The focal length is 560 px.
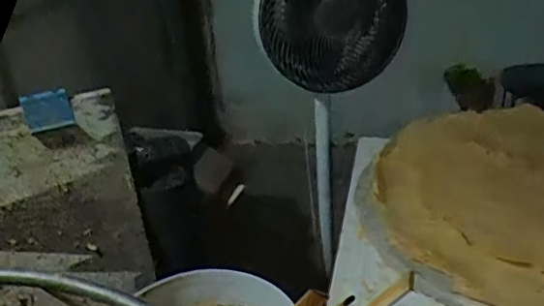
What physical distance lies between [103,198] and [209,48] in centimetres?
164.1

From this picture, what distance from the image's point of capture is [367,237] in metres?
0.914

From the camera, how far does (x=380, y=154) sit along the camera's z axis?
43.50 inches

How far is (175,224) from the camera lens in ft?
3.660

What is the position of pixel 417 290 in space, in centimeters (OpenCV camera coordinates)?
(21.3, 20.0, 81.8)

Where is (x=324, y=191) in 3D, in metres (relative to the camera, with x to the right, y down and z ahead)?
(0.128, 0.093, 1.357)

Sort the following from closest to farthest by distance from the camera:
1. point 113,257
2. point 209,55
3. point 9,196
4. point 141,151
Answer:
point 9,196 < point 113,257 < point 141,151 < point 209,55

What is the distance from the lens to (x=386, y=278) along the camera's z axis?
2.870 feet

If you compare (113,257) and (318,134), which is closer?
(113,257)

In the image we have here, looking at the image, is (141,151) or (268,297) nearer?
(268,297)

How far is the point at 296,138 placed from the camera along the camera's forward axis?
269.2cm

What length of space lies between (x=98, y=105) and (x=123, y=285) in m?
0.324

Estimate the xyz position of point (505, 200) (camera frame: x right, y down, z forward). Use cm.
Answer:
(41.3, 8.5, 98.9)

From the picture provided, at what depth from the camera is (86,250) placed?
943 millimetres

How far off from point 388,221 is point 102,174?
475 mm

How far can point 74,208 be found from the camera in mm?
915

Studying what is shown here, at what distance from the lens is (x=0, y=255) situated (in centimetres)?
87.5

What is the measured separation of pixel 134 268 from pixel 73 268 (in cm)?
10.3

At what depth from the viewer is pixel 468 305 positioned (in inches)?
30.60

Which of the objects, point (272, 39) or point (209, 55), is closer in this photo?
point (272, 39)

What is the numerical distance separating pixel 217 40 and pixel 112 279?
1.616 m

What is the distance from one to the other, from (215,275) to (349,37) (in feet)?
1.992

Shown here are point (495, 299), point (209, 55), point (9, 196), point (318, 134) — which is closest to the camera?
point (495, 299)
